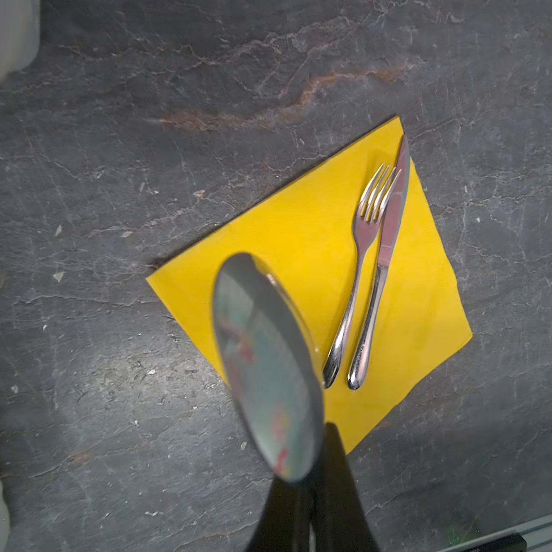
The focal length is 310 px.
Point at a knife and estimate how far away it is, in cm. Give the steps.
Position in the image: (399, 190)
Endpoints: (353, 389), (408, 148)
Span in the image = √((408 − 353)² + (389 − 148)²) = 247 px
Physical span ≈ 18.3 cm
Depth = focal length × physical span ÷ span in the image = 310 × 18.3 ÷ 247 = 23.0 cm
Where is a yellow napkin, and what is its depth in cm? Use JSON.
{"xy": [295, 231], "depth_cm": 21.5}
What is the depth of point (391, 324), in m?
0.258
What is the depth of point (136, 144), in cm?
17.6
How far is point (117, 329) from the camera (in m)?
0.191
